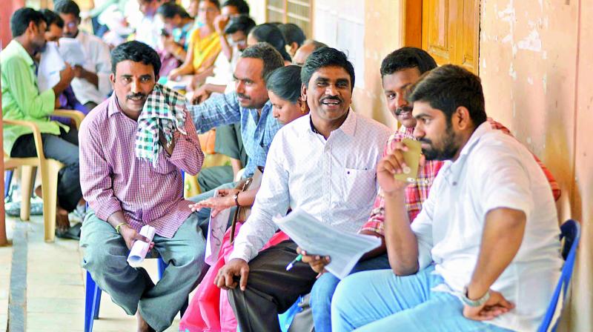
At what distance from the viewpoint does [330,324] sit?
10.3 feet

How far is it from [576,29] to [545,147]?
0.46 metres

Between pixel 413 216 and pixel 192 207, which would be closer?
pixel 413 216

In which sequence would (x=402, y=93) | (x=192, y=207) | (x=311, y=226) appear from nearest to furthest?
(x=311, y=226) < (x=402, y=93) < (x=192, y=207)

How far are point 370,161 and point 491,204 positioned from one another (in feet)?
3.98

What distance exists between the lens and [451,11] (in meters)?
4.26

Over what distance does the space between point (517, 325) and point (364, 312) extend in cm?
59

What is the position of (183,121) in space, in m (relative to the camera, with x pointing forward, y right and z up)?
(4.25, -0.54, 0.21)

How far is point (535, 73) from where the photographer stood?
3053 millimetres

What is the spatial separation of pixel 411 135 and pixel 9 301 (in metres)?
2.77

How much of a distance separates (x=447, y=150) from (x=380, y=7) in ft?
8.82

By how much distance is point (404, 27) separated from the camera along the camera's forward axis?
4.78 meters

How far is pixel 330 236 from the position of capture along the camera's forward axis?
9.45 ft

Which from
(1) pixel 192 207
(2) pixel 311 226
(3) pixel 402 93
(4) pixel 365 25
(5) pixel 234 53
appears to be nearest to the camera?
(2) pixel 311 226

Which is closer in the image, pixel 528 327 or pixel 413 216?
pixel 528 327

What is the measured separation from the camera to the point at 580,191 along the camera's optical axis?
277cm

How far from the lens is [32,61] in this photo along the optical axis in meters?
6.54

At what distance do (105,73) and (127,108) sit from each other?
12.4ft

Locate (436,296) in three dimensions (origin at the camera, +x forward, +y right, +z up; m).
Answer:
(2.68, 0.43, -0.39)

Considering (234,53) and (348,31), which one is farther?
(234,53)

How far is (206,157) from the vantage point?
5.98 metres

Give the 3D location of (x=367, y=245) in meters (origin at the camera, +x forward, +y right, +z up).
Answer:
(2.86, 0.23, -0.26)

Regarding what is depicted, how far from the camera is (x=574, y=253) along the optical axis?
243cm
